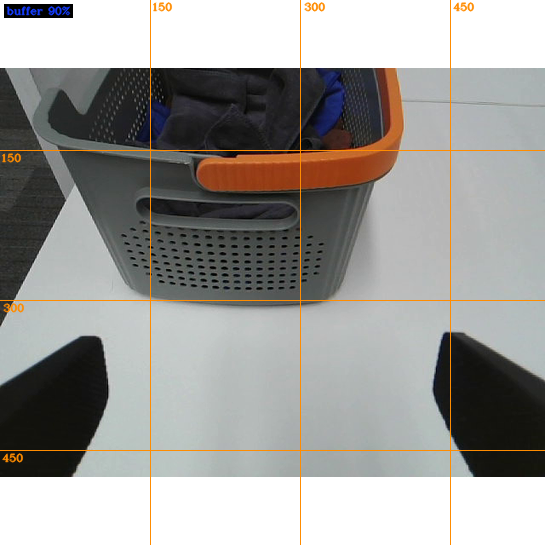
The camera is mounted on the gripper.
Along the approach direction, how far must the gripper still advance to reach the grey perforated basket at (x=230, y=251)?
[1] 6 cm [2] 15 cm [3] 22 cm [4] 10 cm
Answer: 3
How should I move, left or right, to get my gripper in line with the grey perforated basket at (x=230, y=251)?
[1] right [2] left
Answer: 2
